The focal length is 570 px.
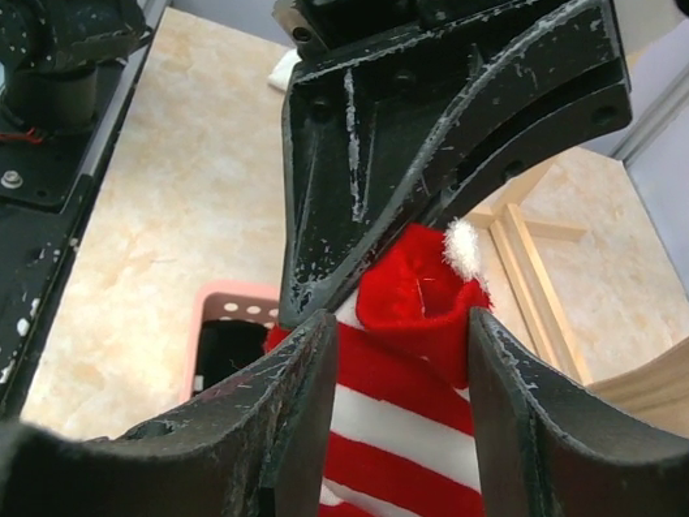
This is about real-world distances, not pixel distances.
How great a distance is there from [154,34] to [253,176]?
0.22m

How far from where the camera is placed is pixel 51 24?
1.282 feet

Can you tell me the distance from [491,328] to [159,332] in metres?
0.35

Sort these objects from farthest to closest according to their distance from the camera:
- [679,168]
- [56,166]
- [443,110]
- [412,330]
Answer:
[679,168] → [56,166] → [443,110] → [412,330]

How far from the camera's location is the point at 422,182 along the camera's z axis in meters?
0.15

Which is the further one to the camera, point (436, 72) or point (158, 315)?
point (158, 315)

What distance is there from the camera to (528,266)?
570 millimetres

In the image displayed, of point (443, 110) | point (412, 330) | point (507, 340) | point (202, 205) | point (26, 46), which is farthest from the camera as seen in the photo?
point (202, 205)

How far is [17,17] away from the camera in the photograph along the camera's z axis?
39.2cm

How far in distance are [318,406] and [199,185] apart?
0.44 meters

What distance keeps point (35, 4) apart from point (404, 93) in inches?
13.01

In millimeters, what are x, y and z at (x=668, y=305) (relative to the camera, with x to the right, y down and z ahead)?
(418, 61, 679)

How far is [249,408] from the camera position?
0.277 ft

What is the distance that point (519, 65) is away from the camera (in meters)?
0.14

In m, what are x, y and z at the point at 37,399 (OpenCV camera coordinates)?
(-0.188, 0.087, 0.376)

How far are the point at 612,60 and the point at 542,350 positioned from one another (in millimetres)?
429

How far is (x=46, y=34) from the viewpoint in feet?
1.31

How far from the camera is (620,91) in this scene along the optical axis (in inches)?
6.07

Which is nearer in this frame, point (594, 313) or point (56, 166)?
point (56, 166)

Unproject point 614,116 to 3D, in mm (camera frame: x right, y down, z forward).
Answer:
(82, -43, 161)

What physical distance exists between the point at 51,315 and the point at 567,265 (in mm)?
526

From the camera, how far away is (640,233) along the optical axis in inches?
29.86

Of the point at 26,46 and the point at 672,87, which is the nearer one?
the point at 26,46
